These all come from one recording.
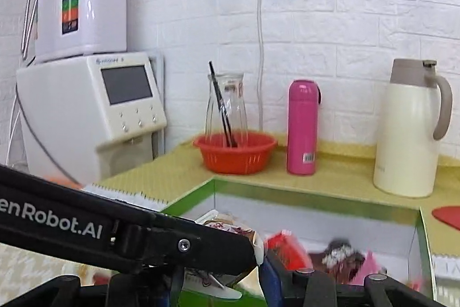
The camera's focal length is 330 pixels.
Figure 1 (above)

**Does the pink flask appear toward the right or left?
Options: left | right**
right

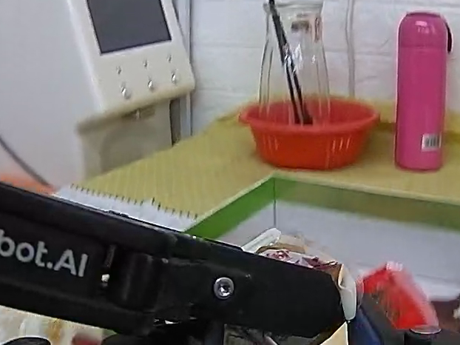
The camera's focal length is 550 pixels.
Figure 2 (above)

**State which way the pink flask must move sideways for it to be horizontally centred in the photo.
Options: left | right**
left

